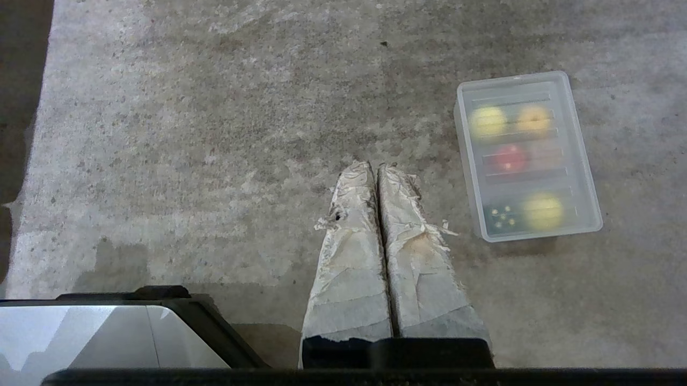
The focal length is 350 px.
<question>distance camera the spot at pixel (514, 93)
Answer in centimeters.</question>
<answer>59.8</answer>
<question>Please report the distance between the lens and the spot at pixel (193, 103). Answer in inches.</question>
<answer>27.9</answer>
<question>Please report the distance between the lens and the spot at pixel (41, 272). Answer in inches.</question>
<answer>26.0</answer>
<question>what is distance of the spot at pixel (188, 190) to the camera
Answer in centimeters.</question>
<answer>67.3</answer>
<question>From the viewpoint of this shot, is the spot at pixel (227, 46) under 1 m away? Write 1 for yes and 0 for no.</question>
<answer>1</answer>
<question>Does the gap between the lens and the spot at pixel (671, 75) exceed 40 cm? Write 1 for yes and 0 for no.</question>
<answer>1</answer>
